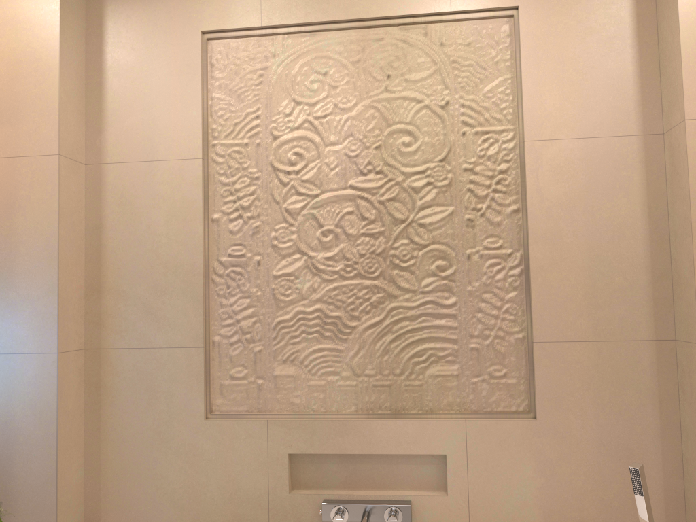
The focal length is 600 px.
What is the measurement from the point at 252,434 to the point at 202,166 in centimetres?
91

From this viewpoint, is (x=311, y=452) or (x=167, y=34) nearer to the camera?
(x=311, y=452)

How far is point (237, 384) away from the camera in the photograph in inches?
79.5

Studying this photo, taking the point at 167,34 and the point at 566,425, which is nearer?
the point at 566,425

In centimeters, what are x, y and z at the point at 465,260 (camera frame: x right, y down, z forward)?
(38, 0, 196)

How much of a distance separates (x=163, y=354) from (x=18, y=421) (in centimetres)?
48

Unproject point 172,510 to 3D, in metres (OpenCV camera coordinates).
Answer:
(-0.58, 0.83, 1.99)

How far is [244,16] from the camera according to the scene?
2067 millimetres

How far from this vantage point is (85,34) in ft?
7.00

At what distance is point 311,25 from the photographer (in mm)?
2052

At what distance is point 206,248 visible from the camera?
2049mm

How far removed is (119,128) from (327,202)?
2.55 feet

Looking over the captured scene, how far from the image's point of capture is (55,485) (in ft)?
6.20

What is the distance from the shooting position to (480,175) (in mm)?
1967

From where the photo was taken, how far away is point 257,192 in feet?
6.74

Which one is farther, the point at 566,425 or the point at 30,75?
the point at 30,75

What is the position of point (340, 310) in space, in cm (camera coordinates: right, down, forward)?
(-2, 16, 200)

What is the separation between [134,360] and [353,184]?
948 mm

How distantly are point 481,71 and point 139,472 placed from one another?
5.75 feet

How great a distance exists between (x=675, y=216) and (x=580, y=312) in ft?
1.31

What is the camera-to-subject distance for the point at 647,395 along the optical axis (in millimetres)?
1841
